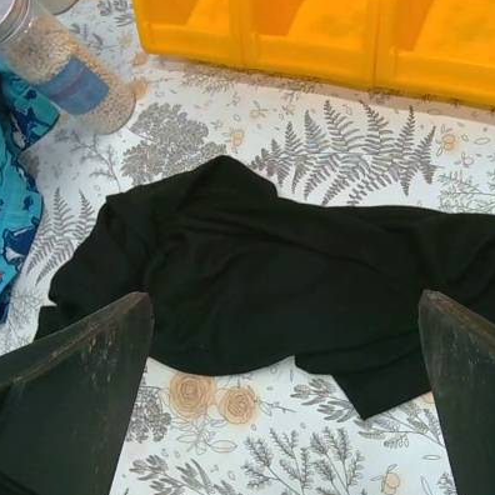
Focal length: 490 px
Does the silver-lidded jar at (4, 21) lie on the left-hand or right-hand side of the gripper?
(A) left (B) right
A
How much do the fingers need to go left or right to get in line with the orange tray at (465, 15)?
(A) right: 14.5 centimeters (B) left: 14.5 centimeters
A
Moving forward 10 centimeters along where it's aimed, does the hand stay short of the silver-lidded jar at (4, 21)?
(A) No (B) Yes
B
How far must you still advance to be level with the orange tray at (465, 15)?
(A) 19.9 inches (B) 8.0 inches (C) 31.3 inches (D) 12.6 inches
D
